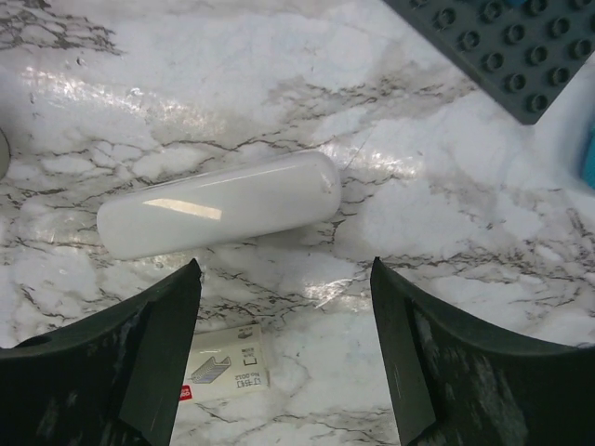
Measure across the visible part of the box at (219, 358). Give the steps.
Physical size ≈ 3.5 cm
Opposite edges: (214, 330), (226, 396)
Size in pixels = √((226 − 214)² + (396 − 330)²) = 67 px
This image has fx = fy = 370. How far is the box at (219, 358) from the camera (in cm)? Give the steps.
Distance from the camera = focal length × physical size / size in pixels = 370 × 3.5 / 67 = 19.3 cm
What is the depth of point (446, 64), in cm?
18.6
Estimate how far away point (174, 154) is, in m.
0.184
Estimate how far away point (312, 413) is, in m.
0.222
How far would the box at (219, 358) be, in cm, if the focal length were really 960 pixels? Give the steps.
Distance from the camera = focal length × physical size / size in pixels = 960 × 3.5 / 67 = 50.1 cm
